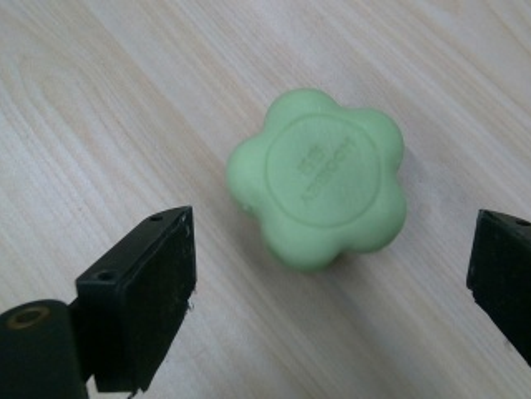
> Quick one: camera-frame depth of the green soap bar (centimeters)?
12.1cm
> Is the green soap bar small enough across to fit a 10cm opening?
Yep
